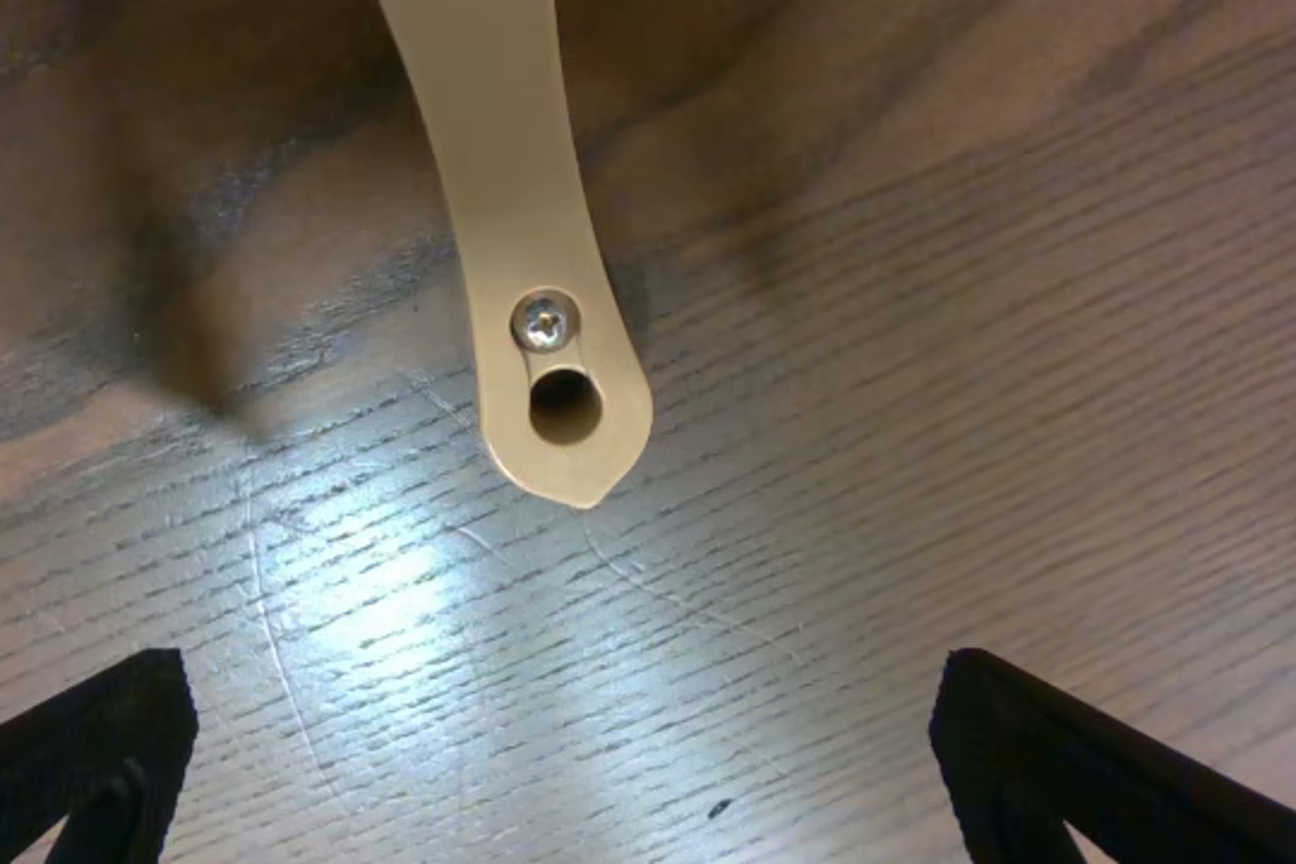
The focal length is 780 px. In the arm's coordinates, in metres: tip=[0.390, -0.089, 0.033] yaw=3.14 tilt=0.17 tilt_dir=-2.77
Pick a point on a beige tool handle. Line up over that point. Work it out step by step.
Beige tool handle: pixel (567, 409)
Going straight down, the gripper lands at: (517, 540)
Error right in the image ≈ 0.006 m
Error up in the image ≈ 0.028 m
Image right, in the arm's axes = (cos(yaw), sin(yaw)) = (cos(3.14), sin(3.14)) = (-1.000, 0.002)
Image up, in the arm's axes = (-sin(yaw), cos(yaw)) = (-0.002, -1.000)
Move = error right × image right + error up × image up = 0.006 × (-1.000, 0.002) + 0.028 × (-0.002, -1.000) = (-0.006, -0.028) m
Target = tip + move = (0.390, -0.089) + (-0.006, -0.028) = (0.384, -0.117) m
Length of the move = √((-0.006)² + (-0.028)²) = 0.029 m
Already lined up (within 0.02 m)? 0.029 ≥ 0.02, so no
